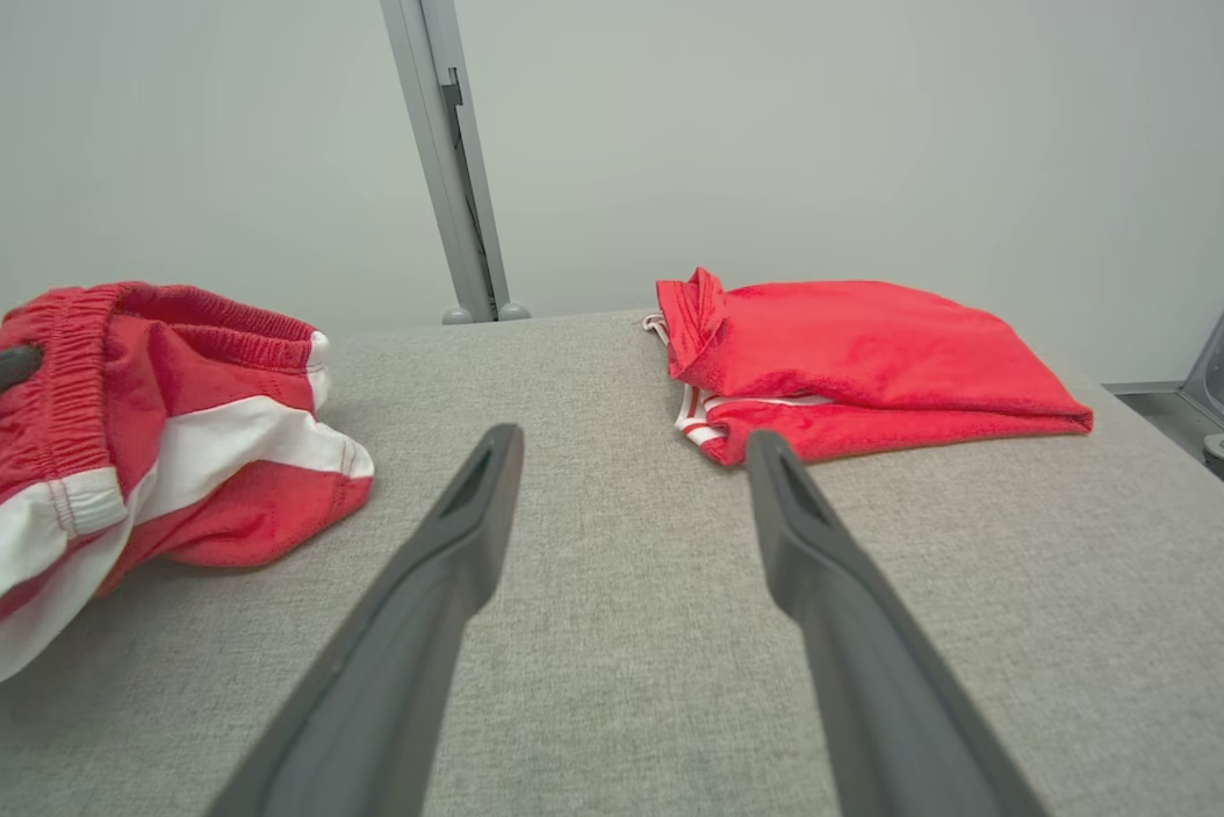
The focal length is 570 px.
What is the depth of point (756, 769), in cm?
16.2
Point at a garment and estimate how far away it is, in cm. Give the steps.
Pixel: (167, 394)
Endpoints: (19, 305), (135, 568)
Span in the image = √((135 − 19)² + (568 − 305)²) = 287 px
True span ≈ 9.7 cm
Distance from the camera = focal length × true span ÷ span in the image = 570 × 9.7 ÷ 287 = 19.3 cm
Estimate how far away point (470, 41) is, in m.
0.541
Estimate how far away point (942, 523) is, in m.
0.232
